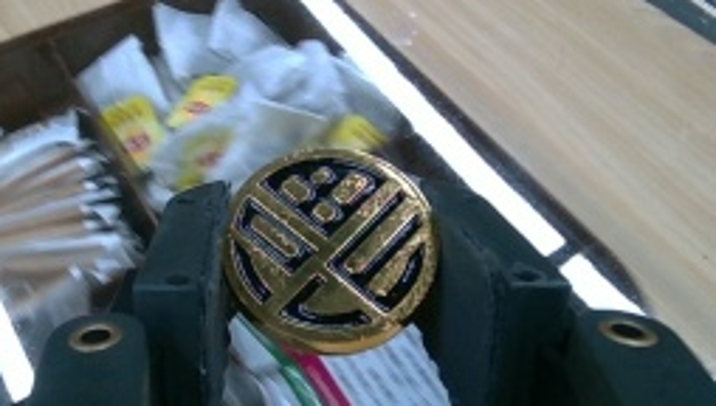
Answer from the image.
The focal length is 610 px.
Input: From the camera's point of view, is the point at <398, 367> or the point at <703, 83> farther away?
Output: My answer is the point at <703, 83>.
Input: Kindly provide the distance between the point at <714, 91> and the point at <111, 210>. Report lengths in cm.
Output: Straight line: 34.1cm.
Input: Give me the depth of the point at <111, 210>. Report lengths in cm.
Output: The point at <111, 210> sits about 22.5cm away.
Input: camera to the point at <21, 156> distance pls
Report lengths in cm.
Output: 23.9cm or so.
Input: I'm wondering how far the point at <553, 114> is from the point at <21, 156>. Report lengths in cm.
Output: Roughly 27.3cm.
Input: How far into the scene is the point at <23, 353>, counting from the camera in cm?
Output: Around 18.4cm.
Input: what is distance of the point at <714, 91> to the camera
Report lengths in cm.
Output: About 38.0cm.
